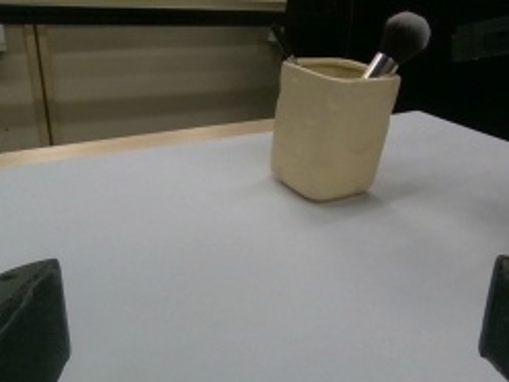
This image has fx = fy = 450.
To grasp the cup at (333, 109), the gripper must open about 9 cm.
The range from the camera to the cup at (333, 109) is 35 cm.
